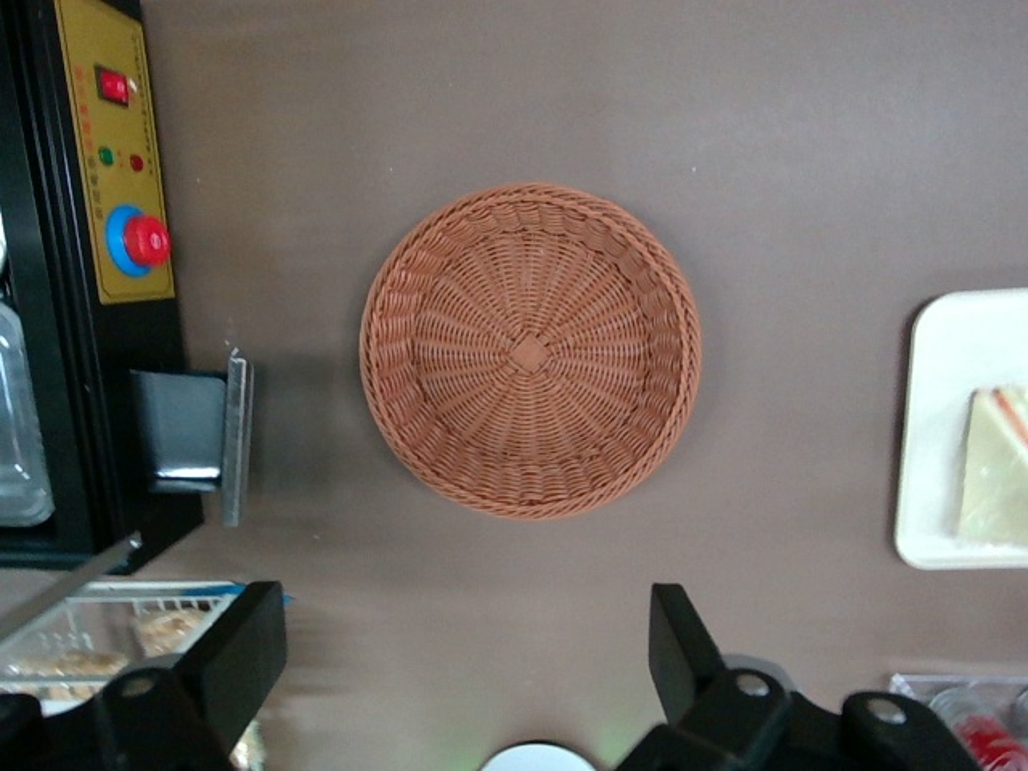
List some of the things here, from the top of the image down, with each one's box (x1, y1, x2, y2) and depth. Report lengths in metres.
round wicker basket: [360, 183, 700, 519], 0.573 m
white rectangular tray: [895, 289, 1028, 569], 0.550 m
clear plastic container: [0, 302, 53, 527], 0.523 m
clear plastic bin: [0, 581, 263, 771], 0.700 m
packaged bread: [135, 609, 207, 657], 0.673 m
packaged bread: [3, 649, 130, 700], 0.689 m
clear plastic container: [930, 687, 1028, 771], 0.626 m

